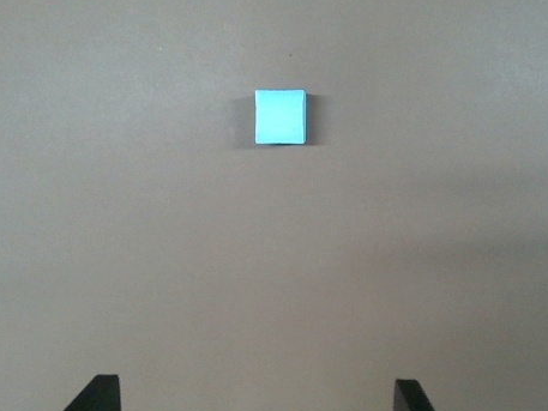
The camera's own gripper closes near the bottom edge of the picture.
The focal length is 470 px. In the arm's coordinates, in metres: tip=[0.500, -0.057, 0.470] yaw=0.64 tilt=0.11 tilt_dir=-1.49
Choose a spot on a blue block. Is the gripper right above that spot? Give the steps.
Blue block: at (281, 116)
Spot straight below the gripper: (300, 212)
Gap right in the picture ≈ -0.019 m
Gap up in the picture ≈ 0.123 m
Picture right, in the arm's axes = (cos(yaw), sin(yaw)) = (cos(0.64), sin(0.64)) = (0.802, 0.597)
Picture up, in the arm's axes = (-sin(yaw), cos(yaw)) = (-0.597, 0.802)
Move = gap right × picture right + gap up × picture up = -0.019 × (0.802, 0.597) + 0.123 × (-0.597, 0.802) = (-0.089, 0.087) m
New position = tip + move = (0.500, -0.057) + (-0.089, 0.087) = (0.411, 0.030) m
Length of the move = √((-0.089)² + 0.087²) = 0.124 m
Lined up (within 0.02 m)? 0.124 ≥ 0.02, so no
